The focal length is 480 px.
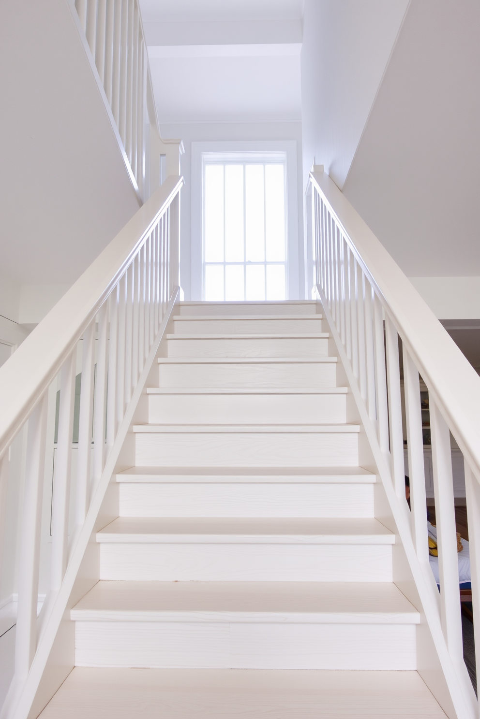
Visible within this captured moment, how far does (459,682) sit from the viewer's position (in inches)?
37.2

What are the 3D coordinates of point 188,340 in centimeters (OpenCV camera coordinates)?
(-27, -10, 251)

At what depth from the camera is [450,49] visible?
4.54 feet

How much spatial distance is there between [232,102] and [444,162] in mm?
3950

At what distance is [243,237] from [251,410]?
382cm

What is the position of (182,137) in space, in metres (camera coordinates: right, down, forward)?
(-0.65, -2.50, 5.41)

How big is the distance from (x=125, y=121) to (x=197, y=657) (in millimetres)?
2121

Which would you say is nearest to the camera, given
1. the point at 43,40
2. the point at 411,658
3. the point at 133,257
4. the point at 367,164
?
the point at 411,658

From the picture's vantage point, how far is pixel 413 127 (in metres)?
1.76

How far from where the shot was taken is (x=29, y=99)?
157 centimetres

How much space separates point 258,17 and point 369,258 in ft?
12.3

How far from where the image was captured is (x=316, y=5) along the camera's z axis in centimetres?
325

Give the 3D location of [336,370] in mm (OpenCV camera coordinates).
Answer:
(456, 54, 2268)

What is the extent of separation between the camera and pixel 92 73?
5.16ft

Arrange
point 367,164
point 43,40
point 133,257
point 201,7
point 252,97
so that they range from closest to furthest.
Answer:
point 43,40, point 133,257, point 367,164, point 201,7, point 252,97

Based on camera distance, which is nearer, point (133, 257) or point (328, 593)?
point (328, 593)

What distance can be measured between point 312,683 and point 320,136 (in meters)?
3.06

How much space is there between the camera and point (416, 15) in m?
1.31

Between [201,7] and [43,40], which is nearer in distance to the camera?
[43,40]

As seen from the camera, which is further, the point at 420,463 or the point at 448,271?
the point at 448,271

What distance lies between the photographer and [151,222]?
1.98 m

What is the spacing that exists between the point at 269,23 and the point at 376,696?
15.6 feet

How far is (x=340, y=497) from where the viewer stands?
5.16ft
